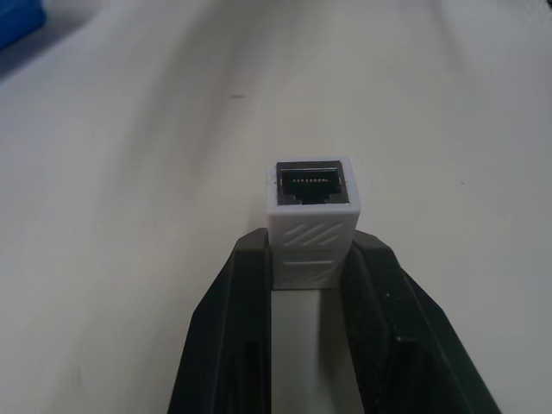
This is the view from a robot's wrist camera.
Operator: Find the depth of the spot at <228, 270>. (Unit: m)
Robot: In this image, the depth of the spot at <228, 270> is roughly 0.073m.
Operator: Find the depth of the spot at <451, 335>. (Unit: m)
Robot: In this image, the depth of the spot at <451, 335> is roughly 0.062m.
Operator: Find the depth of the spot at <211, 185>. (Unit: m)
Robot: In this image, the depth of the spot at <211, 185> is roughly 0.126m.
